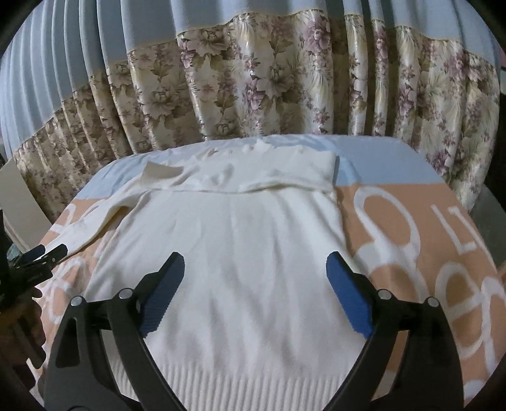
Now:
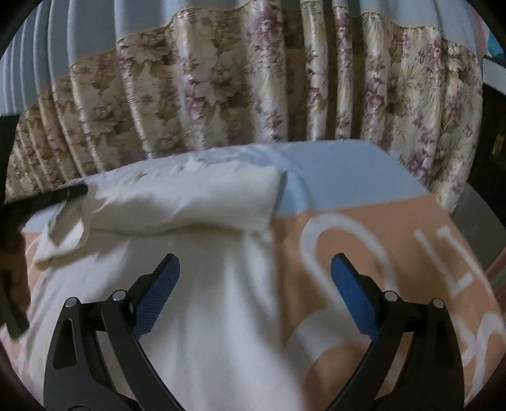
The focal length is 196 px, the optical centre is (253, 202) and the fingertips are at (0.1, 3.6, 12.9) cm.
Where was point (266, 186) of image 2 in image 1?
[326, 164]
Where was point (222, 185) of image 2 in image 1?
[291, 162]
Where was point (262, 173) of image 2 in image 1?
[322, 155]
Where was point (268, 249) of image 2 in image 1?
[334, 202]
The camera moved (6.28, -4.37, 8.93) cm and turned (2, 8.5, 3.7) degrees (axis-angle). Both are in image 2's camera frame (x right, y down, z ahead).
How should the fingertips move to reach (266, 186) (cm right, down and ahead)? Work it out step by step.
Match in image 1: (326, 164)
Lens distortion: too large to triangulate
Depth ~ 28.5 cm
Right of the camera = (x - centre x) * depth / focal length = (266 - 253) * 28.5 / 196 = 1.9 cm
Down from the camera = (y - centre y) * depth / focal length = (186 - 202) * 28.5 / 196 = -2.3 cm
From the fingertips = (right, down, depth) - fingertips = (1.9, -2.3, 28.5) - (0.1, 3.6, 12.9) = (1.8, -5.9, 15.6) cm
Between the fingers? no
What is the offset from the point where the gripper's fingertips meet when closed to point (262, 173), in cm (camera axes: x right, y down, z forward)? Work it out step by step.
Match in image 1: (322, 155)
Lens distortion: too large to triangulate
Depth ~ 30.7 cm
Right of the camera = (x - centre x) * depth / focal length = (262 - 253) * 30.7 / 196 = 1.4 cm
Down from the camera = (y - centre y) * depth / focal length = (173 - 202) * 30.7 / 196 = -4.5 cm
From the fingertips = (right, down, depth) - fingertips = (1.4, -4.5, 30.7) - (0.1, 3.6, 12.9) = (1.3, -8.1, 17.8) cm
Between the fingers? no
